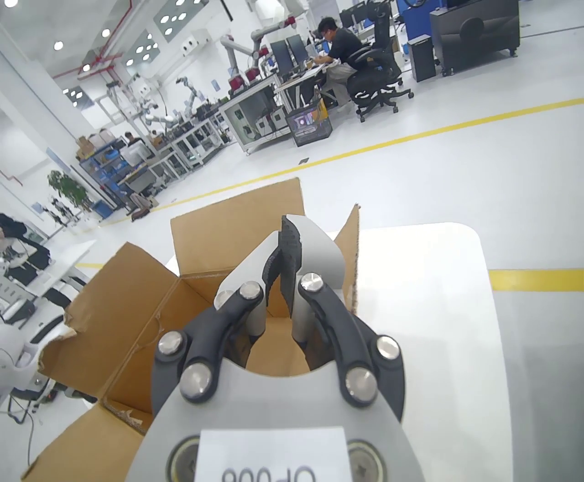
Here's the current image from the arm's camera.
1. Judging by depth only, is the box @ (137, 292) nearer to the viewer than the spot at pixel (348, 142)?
yes
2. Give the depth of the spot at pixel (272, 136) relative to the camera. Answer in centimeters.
331.0 cm
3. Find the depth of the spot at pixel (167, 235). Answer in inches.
107.5 in
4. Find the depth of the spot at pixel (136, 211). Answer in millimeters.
4084 mm
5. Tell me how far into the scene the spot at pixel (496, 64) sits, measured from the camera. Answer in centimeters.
219.1 cm
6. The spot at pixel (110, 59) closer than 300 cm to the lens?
no
